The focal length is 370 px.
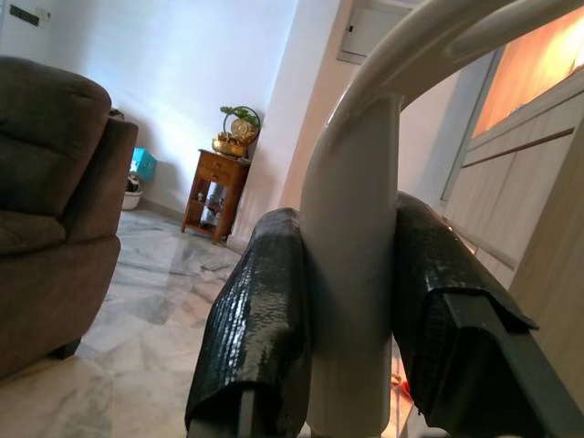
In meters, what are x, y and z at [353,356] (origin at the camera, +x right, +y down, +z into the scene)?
(0.013, 0.031, 0.079)

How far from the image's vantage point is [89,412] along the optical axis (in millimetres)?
1083

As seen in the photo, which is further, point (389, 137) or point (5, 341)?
point (5, 341)

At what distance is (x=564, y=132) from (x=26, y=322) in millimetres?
1457

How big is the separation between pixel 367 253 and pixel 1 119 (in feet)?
3.94

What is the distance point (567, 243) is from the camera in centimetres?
87.2

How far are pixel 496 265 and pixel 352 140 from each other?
3.721 feet

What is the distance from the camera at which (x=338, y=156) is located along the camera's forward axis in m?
0.07

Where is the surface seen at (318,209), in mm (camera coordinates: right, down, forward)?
(5, -1, 74)

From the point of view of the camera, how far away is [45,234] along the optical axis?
0.94 metres

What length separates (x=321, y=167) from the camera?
2.86 inches

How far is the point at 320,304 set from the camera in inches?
3.03

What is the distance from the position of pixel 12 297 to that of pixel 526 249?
1254 millimetres

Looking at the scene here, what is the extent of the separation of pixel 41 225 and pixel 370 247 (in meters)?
1.08

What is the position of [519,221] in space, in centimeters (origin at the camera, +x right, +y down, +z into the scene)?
(60.7, 2.2, 98.9)

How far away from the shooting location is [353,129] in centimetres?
6.9

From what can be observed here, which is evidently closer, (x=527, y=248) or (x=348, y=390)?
(x=348, y=390)

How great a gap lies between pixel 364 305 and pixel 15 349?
47.95 inches

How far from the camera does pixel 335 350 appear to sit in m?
0.08

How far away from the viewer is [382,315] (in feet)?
0.25
